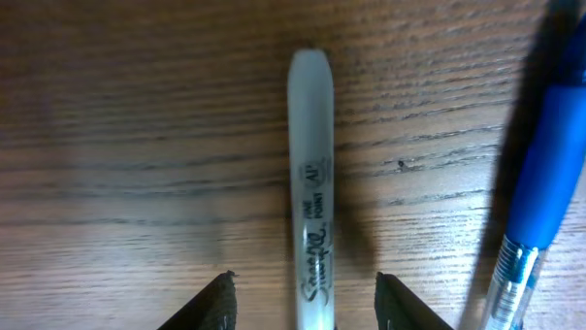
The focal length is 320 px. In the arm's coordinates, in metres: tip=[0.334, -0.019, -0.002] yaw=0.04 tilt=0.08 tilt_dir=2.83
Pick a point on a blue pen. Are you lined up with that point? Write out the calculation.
Blue pen: pixel (576, 95)
Going straight down, the gripper lands at: (307, 289)
Error right in the image ≈ 0.059 m
Error up in the image ≈ 0.058 m
Image right, in the arm's axes = (cos(yaw), sin(yaw)) = (cos(0.04), sin(0.04)) = (0.999, 0.040)
Image up, in the arm's axes = (-sin(yaw), cos(yaw)) = (-0.040, 0.999)
Move = error right * image right + error up * image up = 0.059 * (0.999, 0.040) + 0.058 * (-0.040, 0.999) = (0.057, 0.060) m
Goal = tip + move = (0.334, -0.019) + (0.057, 0.060) = (0.391, 0.041) m
Distance to move = sqrt(0.057^2 + 0.060^2) = 0.083 m
Lined up (within 0.02 m)? 0.083 >= 0.02, so no
